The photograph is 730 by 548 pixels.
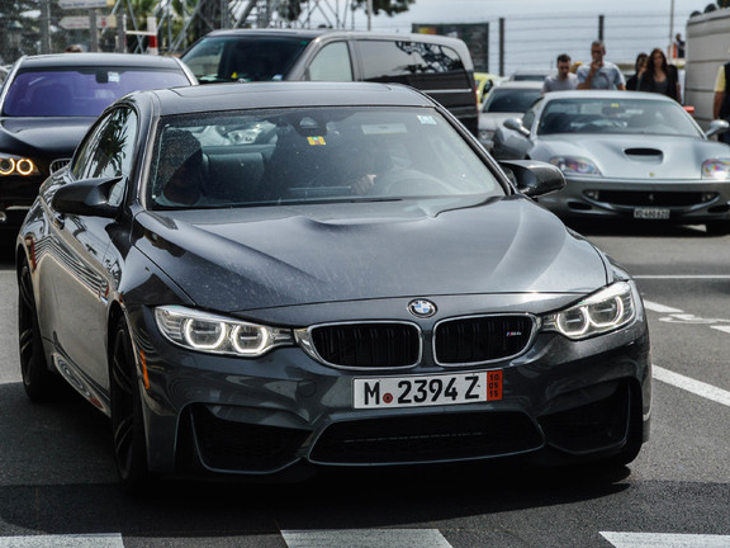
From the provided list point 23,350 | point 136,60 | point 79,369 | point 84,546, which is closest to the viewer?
point 84,546

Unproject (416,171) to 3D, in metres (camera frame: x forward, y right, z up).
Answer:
(6.42, 0.21, 0.41)

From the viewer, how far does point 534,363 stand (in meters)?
4.94

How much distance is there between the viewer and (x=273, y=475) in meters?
4.96

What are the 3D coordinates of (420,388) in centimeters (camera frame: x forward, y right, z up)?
(485, 17, -35)

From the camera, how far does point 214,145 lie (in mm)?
6273

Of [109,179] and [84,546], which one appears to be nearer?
[84,546]

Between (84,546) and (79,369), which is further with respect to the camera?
(79,369)

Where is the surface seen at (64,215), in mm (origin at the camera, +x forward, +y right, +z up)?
(6749, -1281, 251)

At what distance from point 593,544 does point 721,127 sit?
12.0 m

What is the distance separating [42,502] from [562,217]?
35.8 feet

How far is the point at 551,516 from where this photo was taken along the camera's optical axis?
16.4 feet

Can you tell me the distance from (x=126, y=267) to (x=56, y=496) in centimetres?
81

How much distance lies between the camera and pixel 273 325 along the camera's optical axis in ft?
15.9

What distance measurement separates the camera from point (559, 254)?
17.7 ft

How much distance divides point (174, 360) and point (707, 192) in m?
10.8

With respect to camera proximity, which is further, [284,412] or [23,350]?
[23,350]

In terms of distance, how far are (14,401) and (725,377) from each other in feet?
11.1

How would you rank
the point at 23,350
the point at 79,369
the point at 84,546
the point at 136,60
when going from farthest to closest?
the point at 136,60 → the point at 23,350 → the point at 79,369 → the point at 84,546

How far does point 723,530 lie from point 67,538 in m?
1.99

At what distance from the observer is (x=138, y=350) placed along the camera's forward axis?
5.05 m

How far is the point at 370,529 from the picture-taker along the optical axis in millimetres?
4860

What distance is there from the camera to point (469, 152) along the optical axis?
666 centimetres
